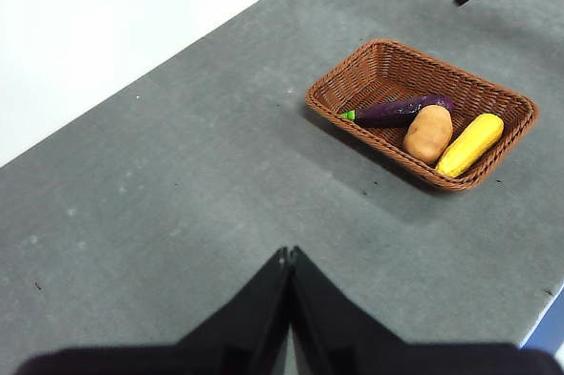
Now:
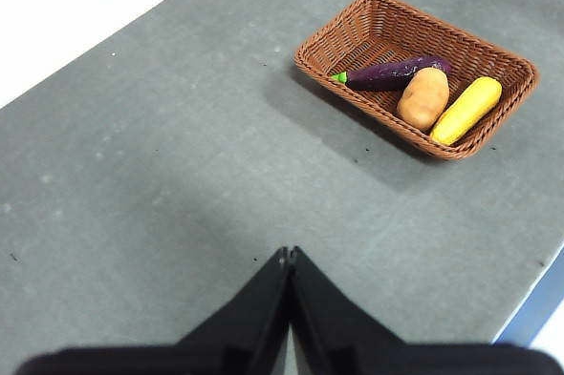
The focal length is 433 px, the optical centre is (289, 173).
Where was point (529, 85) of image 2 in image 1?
[529, 120]
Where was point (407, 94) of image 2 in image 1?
[412, 130]
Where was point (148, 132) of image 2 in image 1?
[168, 167]
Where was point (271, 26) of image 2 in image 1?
[284, 69]
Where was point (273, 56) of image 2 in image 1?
[286, 97]
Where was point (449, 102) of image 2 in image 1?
[453, 137]
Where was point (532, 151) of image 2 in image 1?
[537, 183]
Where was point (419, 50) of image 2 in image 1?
[423, 89]
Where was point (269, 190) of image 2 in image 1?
[281, 221]
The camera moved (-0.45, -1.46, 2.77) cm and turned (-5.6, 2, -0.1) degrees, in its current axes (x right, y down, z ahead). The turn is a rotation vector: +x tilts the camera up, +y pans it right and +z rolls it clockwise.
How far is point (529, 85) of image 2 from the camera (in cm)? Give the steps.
Same point in image 1: (529, 120)
Lens distortion: small
With the camera's turn undone = (529, 120) rotated by (5.6, -2, 0.1) degrees = (514, 78)
Disparity in x = 514 − 529 = -15 px
Pixels from centre = 514 − 289 = 225 px
Depth = (focal length × move right − pixels from centre × move ahead) / disparity = (433 × (-0.45) − 225 × 2.77) / (-15) = (-194.85 − 623.25) / (-15) = -818.1 / (-15) = 54.5 cm
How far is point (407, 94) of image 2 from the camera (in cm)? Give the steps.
Same point in image 1: (412, 130)
Lens distortion: small
With the camera's turn undone = (412, 130) rotated by (5.6, -2, 0.1) degrees = (398, 88)
Disparity in x = 398 − 407 = -9 px, too small to triangulate
Depth by eye ≈ 56.2 cm
